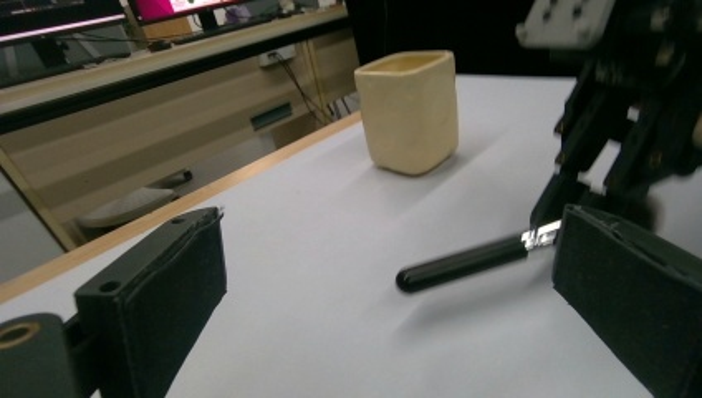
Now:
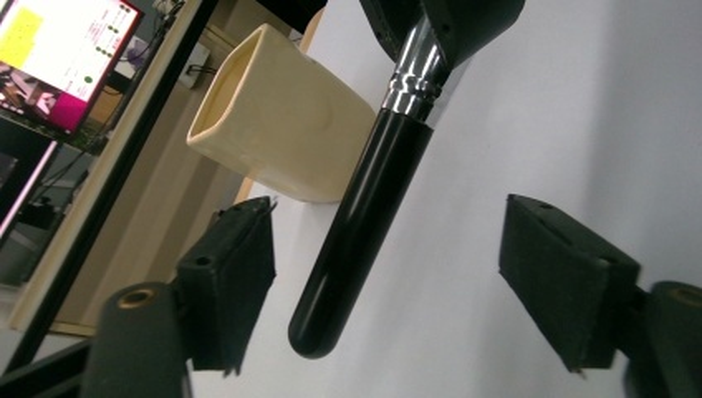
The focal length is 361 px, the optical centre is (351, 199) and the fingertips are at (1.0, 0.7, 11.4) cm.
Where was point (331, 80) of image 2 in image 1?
[455, 104]
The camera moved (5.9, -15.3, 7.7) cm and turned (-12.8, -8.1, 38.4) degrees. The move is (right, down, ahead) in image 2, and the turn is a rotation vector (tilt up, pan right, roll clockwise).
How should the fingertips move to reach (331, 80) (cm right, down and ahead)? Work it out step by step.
In image 1: (455, 104)
Lens distortion: small
Corrected for the turn = (455, 104) rotated by (12.8, 8.1, -38.4) degrees = (399, -60)
Shift in y = -60 - 80 = -140 px
Pixels from centre = -60 - 199 = -259 px
Depth = (focal length * move down - pixels from centre * move ahead) / shift = (361 * (-15.3) - (-259) * 7.7) / (-140) = (-5523.3 - (-1994.3)) / (-140) = -3529 / (-140) = 25.2 cm
Right of the camera = (x - centre x) * depth / focal length = (331 - 351) * 25.2 / 361 = -1.4 cm
Down from the camera = (y - centre y) * depth / focal length = (80 - 199) * 25.2 / 361 = -8.3 cm
Offset = (right, down, depth) - fingertips = (-1.4, -8.3, 25.2) - (1.0, 0.7, 11.4) = (-2.4, -9.0, 13.8) cm
Would the fingertips close on that exact spot? no
